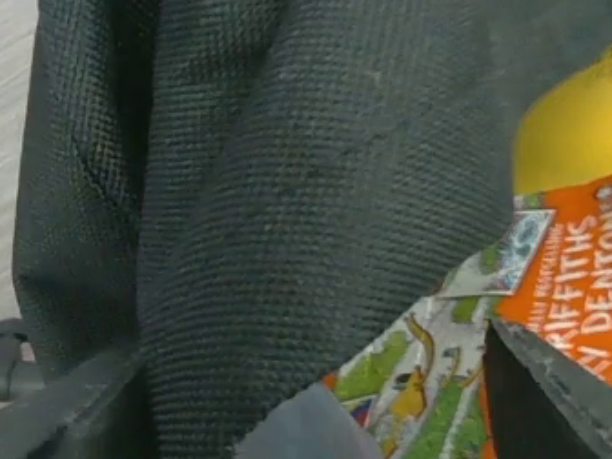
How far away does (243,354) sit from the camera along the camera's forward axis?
104 millimetres

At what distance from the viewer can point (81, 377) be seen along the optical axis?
4.24 inches

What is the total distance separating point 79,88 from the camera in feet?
0.40

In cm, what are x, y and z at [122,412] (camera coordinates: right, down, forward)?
(-2.4, 2.4, 10.3)

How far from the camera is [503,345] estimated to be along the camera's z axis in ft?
0.40

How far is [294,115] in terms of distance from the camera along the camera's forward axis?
4.25 inches

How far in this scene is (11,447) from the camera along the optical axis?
8.2cm

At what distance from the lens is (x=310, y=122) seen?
0.11m

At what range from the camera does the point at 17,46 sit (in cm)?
55.8

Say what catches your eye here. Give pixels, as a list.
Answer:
- orange book (569,277)

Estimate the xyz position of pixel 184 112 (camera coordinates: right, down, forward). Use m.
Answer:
(-0.018, -0.017, 0.118)
